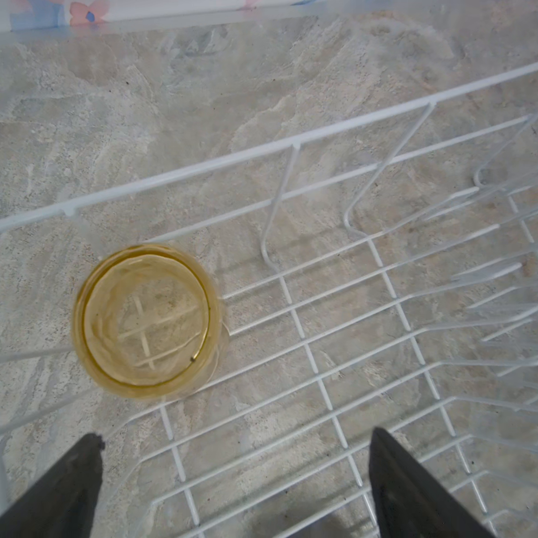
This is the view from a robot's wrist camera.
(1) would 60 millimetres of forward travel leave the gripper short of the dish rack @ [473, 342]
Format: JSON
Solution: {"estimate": true}
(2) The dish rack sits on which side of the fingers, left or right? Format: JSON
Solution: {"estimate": "right"}
